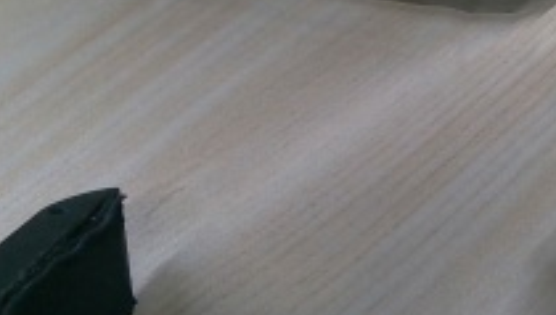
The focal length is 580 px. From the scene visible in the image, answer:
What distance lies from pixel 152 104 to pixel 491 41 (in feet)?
0.252

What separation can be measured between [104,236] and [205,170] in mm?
37

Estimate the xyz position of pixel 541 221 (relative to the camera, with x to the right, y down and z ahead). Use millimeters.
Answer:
(51, 12, 107)

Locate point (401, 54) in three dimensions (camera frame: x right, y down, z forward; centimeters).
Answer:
(2.8, -2.3, 12.9)

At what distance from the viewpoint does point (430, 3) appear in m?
0.136

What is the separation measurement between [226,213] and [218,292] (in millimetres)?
16

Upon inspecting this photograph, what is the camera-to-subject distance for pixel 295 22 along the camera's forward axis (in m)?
0.135

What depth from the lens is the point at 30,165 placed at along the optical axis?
0.121 metres

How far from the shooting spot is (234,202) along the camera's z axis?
11.3 cm

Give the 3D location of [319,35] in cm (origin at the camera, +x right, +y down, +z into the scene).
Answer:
(1.0, -2.8, 13.3)

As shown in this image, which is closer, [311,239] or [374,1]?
[311,239]

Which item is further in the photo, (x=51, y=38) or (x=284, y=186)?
(x=51, y=38)

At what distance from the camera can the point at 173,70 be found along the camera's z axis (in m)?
0.131

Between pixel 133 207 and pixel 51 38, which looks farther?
pixel 51 38

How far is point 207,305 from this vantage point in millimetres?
104

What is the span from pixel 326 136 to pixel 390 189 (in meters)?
0.018

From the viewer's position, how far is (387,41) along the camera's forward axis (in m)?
0.131

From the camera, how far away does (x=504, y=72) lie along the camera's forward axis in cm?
12.4

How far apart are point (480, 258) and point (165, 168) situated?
0.210 ft

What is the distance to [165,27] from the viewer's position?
13.7 centimetres

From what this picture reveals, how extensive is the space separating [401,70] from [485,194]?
3.4 centimetres
